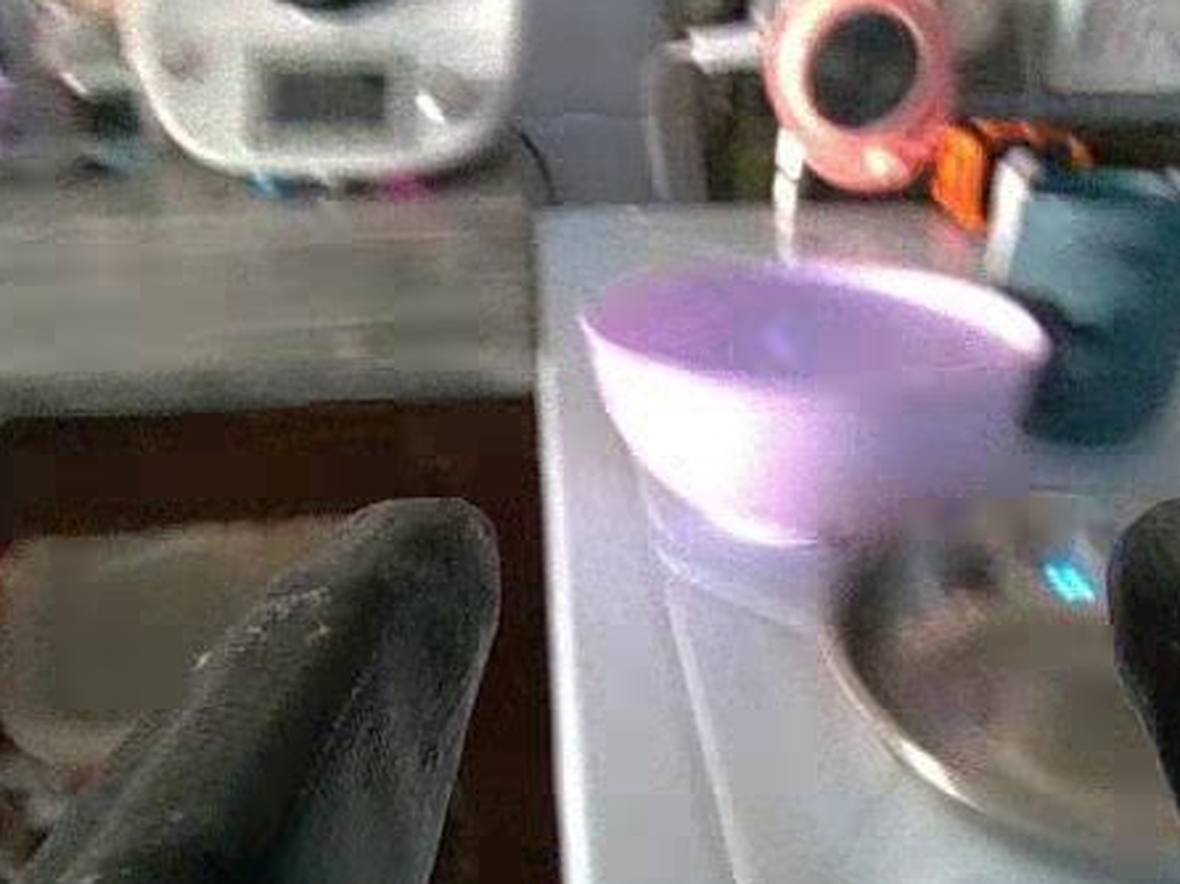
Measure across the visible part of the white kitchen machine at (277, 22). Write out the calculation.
Real span ≈ 29.7 cm
Edge pixels: (123, 22), (522, 22)
Span in the image = 522 - 123 = 399 px
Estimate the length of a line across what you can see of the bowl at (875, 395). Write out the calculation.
Real span ≈ 12.4 cm
Edge pixels: (611, 414), (1030, 384)
Span in the image = sqrt((1030 - 611)^2 + (414 - 384)^2) = 420 px
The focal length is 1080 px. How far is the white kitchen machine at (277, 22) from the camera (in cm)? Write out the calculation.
Distance from the camera = focal length * real span / span in the image = 1080 * 29.7 / 399 = 80.4 cm
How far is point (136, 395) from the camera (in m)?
0.479
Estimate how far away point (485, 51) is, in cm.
82.8
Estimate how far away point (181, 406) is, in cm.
48.7
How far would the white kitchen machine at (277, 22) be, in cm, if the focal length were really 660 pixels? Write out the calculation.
Distance from the camera = focal length * real span / span in the image = 660 * 29.7 / 399 = 49.1 cm
